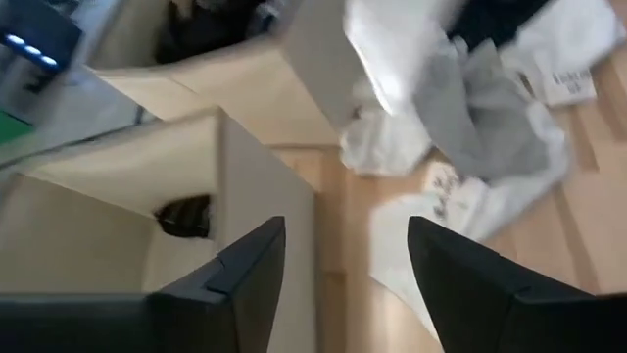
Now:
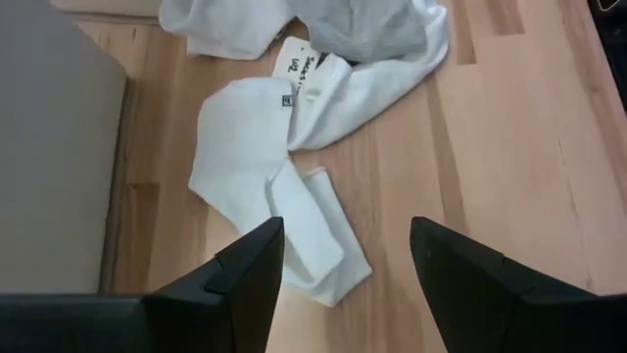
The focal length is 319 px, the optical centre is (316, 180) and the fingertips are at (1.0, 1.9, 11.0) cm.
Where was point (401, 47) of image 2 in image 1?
[528, 167]
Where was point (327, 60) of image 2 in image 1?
[468, 182]
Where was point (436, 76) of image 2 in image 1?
[563, 186]
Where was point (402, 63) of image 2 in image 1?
[531, 179]
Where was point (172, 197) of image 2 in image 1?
[357, 282]
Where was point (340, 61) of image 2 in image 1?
[478, 182]
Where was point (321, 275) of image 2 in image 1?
out of view
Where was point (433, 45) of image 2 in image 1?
[556, 162]
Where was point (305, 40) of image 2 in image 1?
[446, 164]
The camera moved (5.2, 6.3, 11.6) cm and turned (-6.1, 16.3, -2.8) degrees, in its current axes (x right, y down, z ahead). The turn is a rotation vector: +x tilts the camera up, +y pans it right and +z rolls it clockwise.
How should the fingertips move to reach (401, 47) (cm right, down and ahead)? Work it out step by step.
In image 1: (528, 167)
Lens distortion: small
Corrected for the turn = (528, 167) rotated by (6.1, -16.3, 2.8) degrees = (418, 144)
Disparity in y = 144 - 47 = 97 px
Pixels from centre = 144 - 180 = -36 px
Depth = (focal length * move down - pixels from centre * move ahead) / disparity = (319 * 6.3 - (-36) * 11.6) / 97 = (2009.7 - (-417.6)) / 97 = 2427.3 / 97 = 25.0 cm
Right of the camera = (x - centre x) * depth / focal length = (401 - 316) * 25.0 / 319 = 6.7 cm
Down from the camera = (y - centre y) * depth / focal length = (47 - 180) * 25.0 / 319 = -10.4 cm
From the fingertips = (right, down, depth) - fingertips = (6.7, -10.4, 25.0) - (1.0, 1.9, 11.0) = (5.7, -12.3, 14.0) cm
Between the fingers? no
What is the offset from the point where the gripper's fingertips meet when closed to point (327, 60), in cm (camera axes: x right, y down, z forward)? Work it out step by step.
In image 1: (468, 182)
Lens distortion: small
Corrected for the turn = (468, 182) rotated by (6.1, -16.3, 2.8) degrees = (368, 154)
Disparity in y = 154 - 60 = 94 px
Pixels from centre = 154 - 180 = -26 px
Depth = (focal length * move down - pixels from centre * move ahead) / disparity = (319 * 6.3 - (-26) * 11.6) / 94 = (2009.7 - (-301.6)) / 94 = 2311.3 / 94 = 24.6 cm
Right of the camera = (x - centre x) * depth / focal length = (327 - 316) * 24.6 / 319 = 0.8 cm
Down from the camera = (y - centre y) * depth / focal length = (60 - 180) * 24.6 / 319 = -9.3 cm
From the fingertips = (right, down, depth) - fingertips = (0.8, -9.3, 24.6) - (1.0, 1.9, 11.0) = (-0.2, -11.2, 13.6) cm
Between the fingers? no
